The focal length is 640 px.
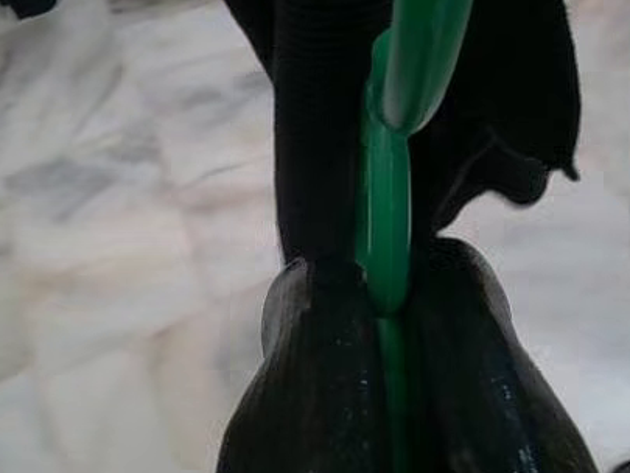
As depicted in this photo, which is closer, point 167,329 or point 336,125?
point 336,125

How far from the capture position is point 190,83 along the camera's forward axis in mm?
1012

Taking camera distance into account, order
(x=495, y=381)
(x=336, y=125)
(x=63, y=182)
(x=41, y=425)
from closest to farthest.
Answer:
(x=495, y=381)
(x=336, y=125)
(x=41, y=425)
(x=63, y=182)

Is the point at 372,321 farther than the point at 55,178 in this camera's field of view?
No

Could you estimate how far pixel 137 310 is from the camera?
0.878m

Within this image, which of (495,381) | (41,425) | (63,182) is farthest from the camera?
(63,182)

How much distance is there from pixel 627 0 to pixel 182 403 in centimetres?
92.7

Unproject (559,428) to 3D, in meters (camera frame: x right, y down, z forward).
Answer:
(0.024, 0.019, 0.061)

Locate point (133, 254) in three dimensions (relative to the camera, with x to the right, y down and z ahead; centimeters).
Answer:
(-25.5, 2.5, 90.9)

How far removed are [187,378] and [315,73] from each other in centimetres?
78.5

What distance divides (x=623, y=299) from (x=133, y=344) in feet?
2.159

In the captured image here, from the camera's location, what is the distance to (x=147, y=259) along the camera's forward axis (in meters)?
0.903

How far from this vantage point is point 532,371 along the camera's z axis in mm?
65

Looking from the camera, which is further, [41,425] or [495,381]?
[41,425]

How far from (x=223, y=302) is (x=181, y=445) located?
191 millimetres

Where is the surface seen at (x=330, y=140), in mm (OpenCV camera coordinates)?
(3, -16, 109)

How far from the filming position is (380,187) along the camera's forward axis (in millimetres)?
80

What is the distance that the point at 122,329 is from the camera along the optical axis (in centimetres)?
87.2

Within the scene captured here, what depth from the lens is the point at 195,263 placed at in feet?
2.921

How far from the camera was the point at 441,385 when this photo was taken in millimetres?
63

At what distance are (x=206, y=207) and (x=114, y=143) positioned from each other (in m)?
0.194

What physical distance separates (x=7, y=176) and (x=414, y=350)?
1.047 metres

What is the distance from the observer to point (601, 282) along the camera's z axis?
2.763 feet
